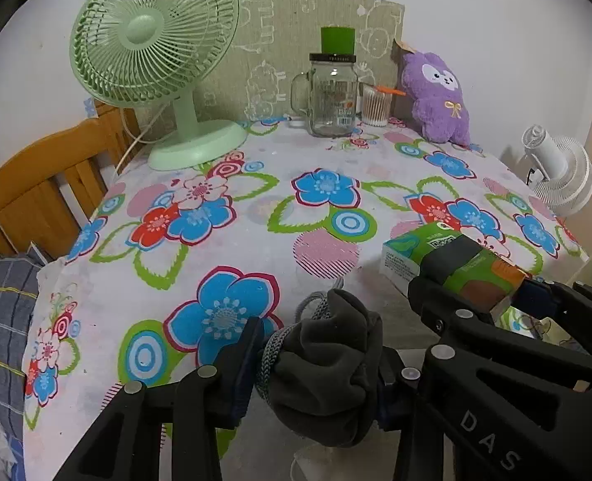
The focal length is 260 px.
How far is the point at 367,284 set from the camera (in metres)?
0.180

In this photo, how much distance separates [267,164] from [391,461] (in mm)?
326

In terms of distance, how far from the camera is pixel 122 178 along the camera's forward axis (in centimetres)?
34.0

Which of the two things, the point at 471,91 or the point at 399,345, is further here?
the point at 471,91

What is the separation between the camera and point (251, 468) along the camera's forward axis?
0.306 feet

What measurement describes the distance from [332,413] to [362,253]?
0.500 ft

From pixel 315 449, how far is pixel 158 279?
171 millimetres

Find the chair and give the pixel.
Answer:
(34, 188)

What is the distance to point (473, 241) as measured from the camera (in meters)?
0.121

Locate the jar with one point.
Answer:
(332, 97)

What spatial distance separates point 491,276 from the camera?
3.81 inches

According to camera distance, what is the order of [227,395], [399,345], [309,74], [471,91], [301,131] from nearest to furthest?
1. [227,395]
2. [399,345]
3. [309,74]
4. [301,131]
5. [471,91]

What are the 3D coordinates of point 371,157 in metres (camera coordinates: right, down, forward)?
(0.103, -0.116, 0.331)

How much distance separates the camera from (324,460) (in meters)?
0.097

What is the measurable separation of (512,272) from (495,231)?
0.555 feet

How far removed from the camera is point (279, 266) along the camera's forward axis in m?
0.195

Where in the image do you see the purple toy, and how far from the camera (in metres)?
[439, 97], 0.363 metres

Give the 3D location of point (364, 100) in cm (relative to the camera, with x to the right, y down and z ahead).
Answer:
(12.8, -27.2, 42.9)

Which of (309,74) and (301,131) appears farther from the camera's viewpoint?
(301,131)

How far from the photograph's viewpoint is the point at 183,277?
191mm
